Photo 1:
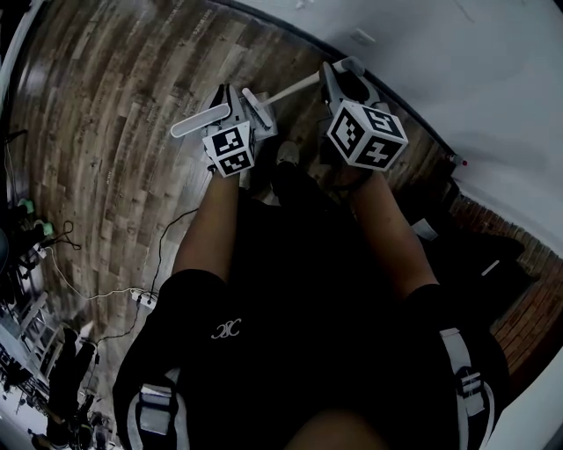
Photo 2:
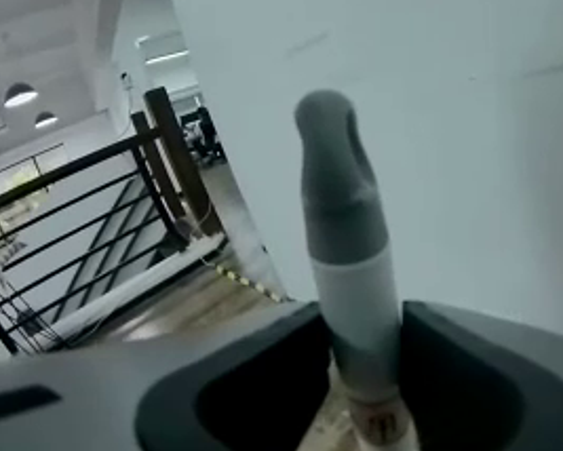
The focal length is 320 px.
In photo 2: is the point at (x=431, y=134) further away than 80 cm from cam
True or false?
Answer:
False
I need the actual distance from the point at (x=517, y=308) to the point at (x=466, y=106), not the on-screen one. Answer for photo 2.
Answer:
39.9 cm
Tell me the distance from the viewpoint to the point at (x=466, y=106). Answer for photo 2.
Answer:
38.2 cm
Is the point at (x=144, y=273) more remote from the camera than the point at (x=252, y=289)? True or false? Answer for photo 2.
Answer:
True
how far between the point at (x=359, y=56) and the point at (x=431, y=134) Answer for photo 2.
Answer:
19.2 cm
